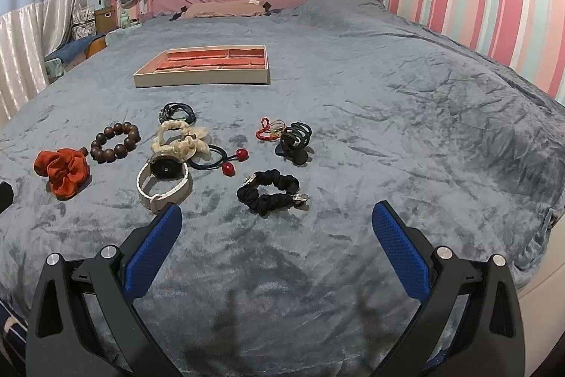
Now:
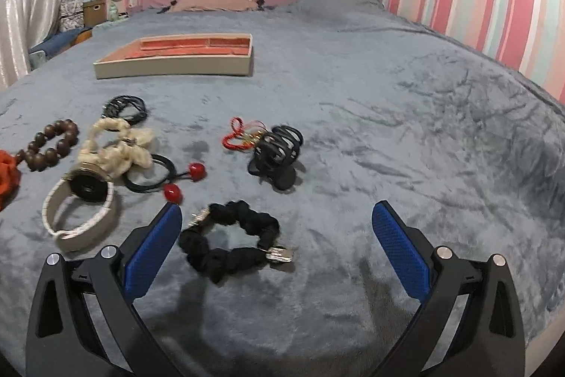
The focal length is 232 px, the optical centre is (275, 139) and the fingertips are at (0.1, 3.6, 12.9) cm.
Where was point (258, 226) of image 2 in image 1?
[286, 184]
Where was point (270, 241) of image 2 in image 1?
[294, 191]
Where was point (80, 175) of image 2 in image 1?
[161, 159]
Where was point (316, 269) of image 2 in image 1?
[322, 209]
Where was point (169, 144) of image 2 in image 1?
[218, 137]
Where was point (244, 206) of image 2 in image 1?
[276, 172]
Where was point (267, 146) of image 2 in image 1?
[289, 136]
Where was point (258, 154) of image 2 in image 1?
[283, 142]
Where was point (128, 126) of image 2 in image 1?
[188, 125]
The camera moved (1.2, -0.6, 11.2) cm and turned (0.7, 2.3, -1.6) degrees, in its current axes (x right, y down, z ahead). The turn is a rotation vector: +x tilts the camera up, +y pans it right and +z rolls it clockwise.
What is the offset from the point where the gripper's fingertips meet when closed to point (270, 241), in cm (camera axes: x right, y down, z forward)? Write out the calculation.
In image 1: (294, 191)
Lens distortion: too large to triangulate
Depth by eye ≈ 14.4 cm
Right of the camera ≈ -0.3 cm
Down from the camera ≈ 6.8 cm
From the fingertips = (right, down, depth) - fingertips = (-0.3, 6.8, 14.4) - (0.1, 3.6, 12.9) = (-0.4, 3.2, 1.5) cm
Is that point where the fingertips would close? no
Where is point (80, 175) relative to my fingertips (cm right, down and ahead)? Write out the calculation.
In image 1: (161, 159)
Lens distortion: too large to triangulate
Depth by eye ≈ 13.9 cm
Right of the camera ≈ -16.2 cm
Down from the camera ≈ 3.0 cm
From the fingertips = (right, down, depth) - fingertips = (-16.2, 3.0, 13.9) - (0.1, 3.6, 12.9) = (-16.3, -0.6, 1.0) cm
Is that point where the fingertips would close? no
